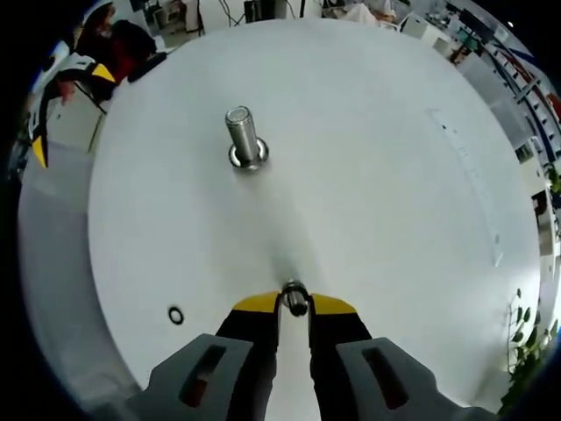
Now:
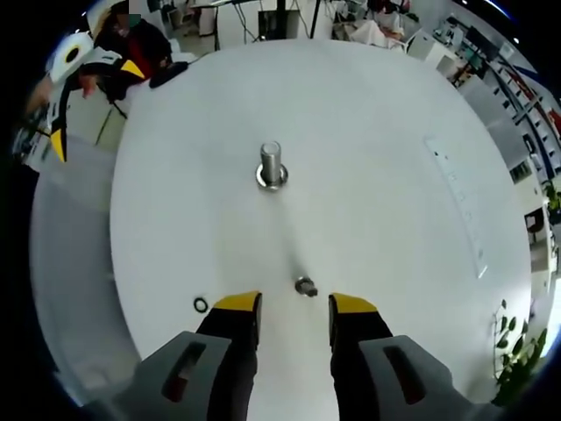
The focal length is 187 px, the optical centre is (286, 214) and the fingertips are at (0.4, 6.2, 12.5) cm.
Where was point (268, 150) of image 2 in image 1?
[234, 116]
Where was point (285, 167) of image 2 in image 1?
[264, 143]
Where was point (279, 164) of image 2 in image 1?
[253, 136]
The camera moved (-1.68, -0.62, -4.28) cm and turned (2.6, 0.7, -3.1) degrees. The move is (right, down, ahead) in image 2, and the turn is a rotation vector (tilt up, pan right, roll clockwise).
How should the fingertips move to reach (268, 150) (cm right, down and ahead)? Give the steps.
Match in image 1: (234, 116)
Lens distortion: too large to triangulate
Depth by eye ≈ 15.9 cm
Right of the camera ≈ -1.6 cm
Down from the camera ≈ -5.7 cm
Offset = (right, down, depth) - fingertips = (-1.6, -5.7, 15.9) - (0.4, 6.2, 12.5) = (-2.0, -11.9, 3.4) cm
Between the fingers? no
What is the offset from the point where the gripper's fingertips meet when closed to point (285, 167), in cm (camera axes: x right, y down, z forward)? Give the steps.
Match in image 1: (264, 143)
Lens distortion: small
Corrected for the turn = (264, 143) rotated by (-2.6, -0.7, 3.1) degrees = (266, 151)
Disparity in x = 266 - 285 = -19 px
Pixels from centre = 266 - 286 = -20 px
Depth = (focal length × move right - pixels from centre × move ahead) / disparity = (187 × (-1.68) - (-20) × (-4.28)) / (-19) = (-314.16 - 85.6) / (-19) = -399.76 / (-19) = 21.0 cm
Right of the camera = (x - centre x) × depth / focal length = (285 - 286) × 21.0 / 187 = -0.1 cm
Down from the camera = (y - centre y) × depth / focal length = (167 - 214) × 21.0 / 187 = -5.3 cm
Offset = (right, down, depth) - fingertips = (-0.1, -5.3, 21.0) - (0.4, 6.2, 12.5) = (-0.5, -11.5, 8.5) cm
Between the fingers? no
